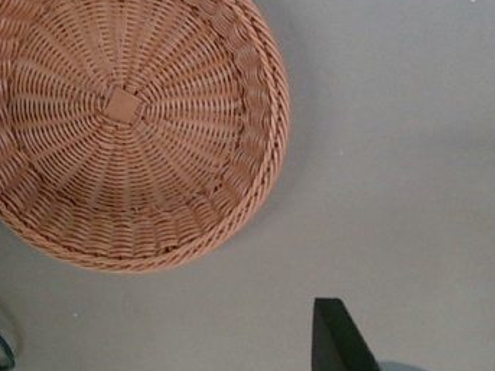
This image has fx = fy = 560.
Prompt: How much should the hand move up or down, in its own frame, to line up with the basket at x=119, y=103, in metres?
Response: Up: 0.015 m.

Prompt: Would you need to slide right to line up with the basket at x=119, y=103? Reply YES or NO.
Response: NO.

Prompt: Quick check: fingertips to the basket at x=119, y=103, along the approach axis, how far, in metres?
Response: 0.359 m.

